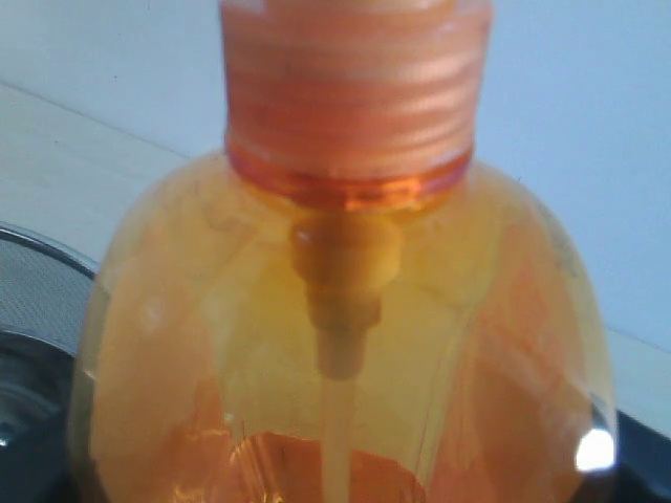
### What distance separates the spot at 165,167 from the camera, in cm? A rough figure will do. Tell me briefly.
Depth: 41 cm.

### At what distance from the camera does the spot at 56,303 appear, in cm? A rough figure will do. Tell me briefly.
Maybe 20 cm.

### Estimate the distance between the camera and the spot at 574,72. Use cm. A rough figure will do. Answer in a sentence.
The depth is 36 cm.

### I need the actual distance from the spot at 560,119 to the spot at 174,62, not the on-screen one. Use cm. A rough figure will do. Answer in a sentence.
The distance is about 29 cm.

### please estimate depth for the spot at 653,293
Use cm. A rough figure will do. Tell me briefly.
44 cm from the camera.

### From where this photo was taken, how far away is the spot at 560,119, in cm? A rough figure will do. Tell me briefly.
38 cm.

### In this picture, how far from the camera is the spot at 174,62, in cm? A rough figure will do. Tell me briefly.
41 cm.

